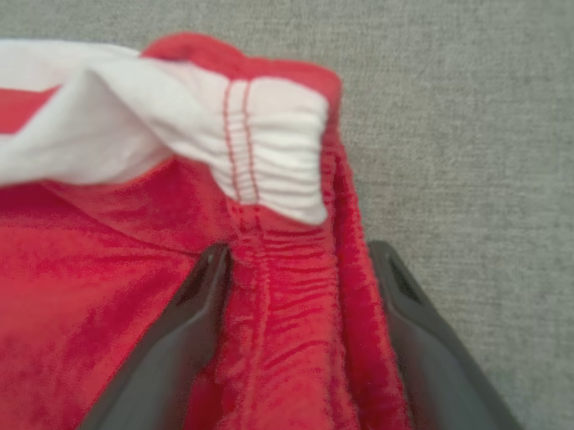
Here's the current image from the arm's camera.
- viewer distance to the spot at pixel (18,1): 16 centimetres
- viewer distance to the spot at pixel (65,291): 10 centimetres
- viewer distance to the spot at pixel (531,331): 8 centimetres
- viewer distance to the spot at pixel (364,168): 10 centimetres
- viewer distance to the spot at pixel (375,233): 9 centimetres
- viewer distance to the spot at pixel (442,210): 9 centimetres
